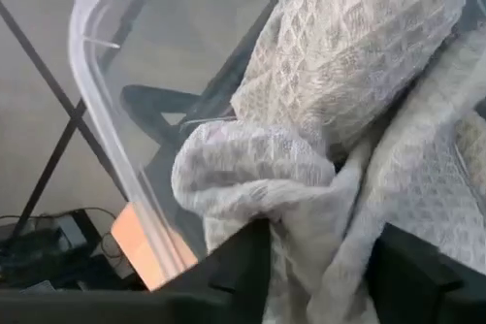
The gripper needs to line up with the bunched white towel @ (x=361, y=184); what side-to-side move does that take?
Should be 13mm to the right.
